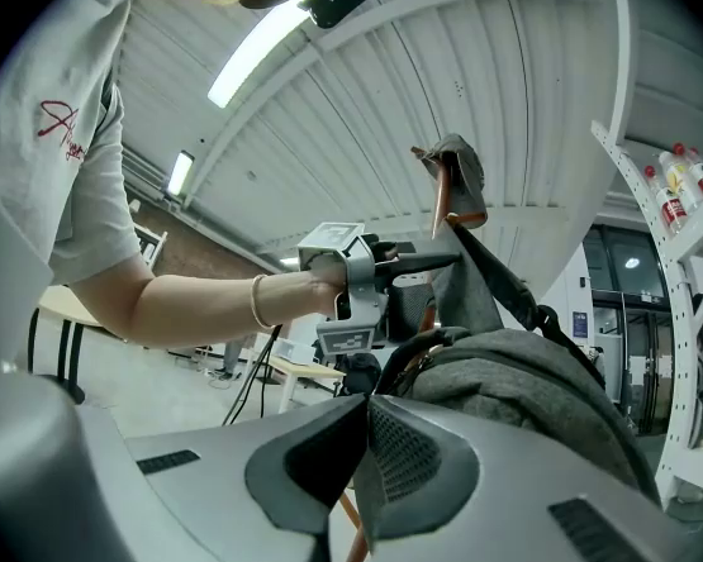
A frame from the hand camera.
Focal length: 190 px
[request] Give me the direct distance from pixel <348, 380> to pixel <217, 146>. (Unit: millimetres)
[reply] 3523 mm
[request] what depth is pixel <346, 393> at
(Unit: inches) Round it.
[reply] 109 in
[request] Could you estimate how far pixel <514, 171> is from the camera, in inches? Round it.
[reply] 51 in
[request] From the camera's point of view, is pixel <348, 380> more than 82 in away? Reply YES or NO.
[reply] YES
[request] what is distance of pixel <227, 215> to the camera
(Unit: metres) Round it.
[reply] 3.47 m
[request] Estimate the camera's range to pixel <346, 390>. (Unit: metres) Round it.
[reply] 2.75 m
